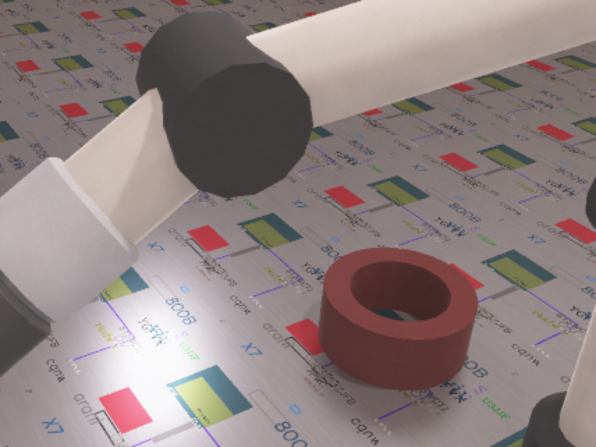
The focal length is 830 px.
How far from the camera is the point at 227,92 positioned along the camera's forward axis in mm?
327

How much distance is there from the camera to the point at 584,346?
0.521 m

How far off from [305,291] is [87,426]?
0.227 meters

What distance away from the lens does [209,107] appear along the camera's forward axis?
12.88 inches

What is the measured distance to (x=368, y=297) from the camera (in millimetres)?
687

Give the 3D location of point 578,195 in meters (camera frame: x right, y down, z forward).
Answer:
(0.290, -0.029, 0.890)

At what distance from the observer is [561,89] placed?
1139 millimetres

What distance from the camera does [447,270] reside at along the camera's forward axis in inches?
26.29

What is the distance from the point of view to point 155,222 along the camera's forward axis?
13.87 inches

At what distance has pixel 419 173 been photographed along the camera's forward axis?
0.907 m

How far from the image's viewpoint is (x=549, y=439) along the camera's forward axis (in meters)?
0.541

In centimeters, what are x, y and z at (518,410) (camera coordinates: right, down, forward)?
(15.6, 13.3, 61.1)

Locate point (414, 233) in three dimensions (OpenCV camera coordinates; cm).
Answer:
(11.0, 0.9, 80.3)
